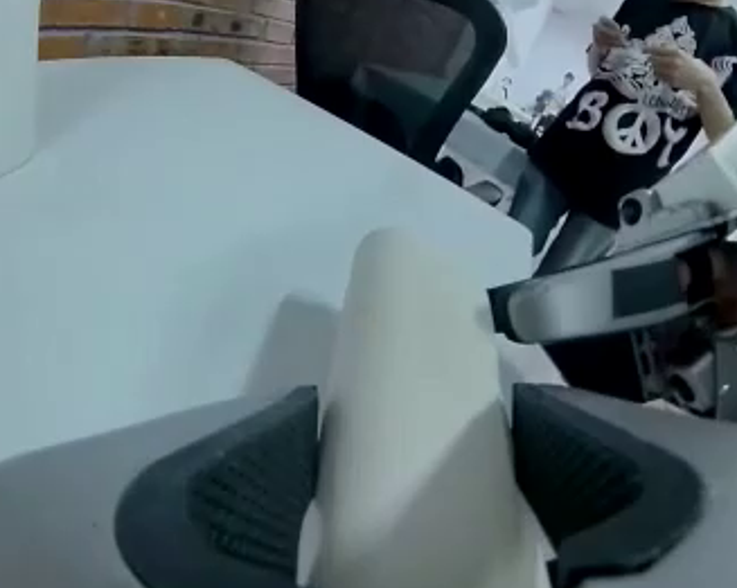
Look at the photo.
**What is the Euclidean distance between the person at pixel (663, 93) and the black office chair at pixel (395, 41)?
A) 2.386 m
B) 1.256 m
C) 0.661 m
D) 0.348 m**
C)

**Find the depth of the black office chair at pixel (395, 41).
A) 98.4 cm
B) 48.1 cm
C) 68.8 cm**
B)

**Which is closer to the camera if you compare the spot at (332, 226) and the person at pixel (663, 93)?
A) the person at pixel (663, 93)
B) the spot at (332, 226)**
B)

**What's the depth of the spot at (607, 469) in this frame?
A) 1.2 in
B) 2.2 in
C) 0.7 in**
B)

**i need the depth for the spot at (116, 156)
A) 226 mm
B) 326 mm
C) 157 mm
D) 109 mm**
A)

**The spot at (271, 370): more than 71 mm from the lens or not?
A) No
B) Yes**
B)

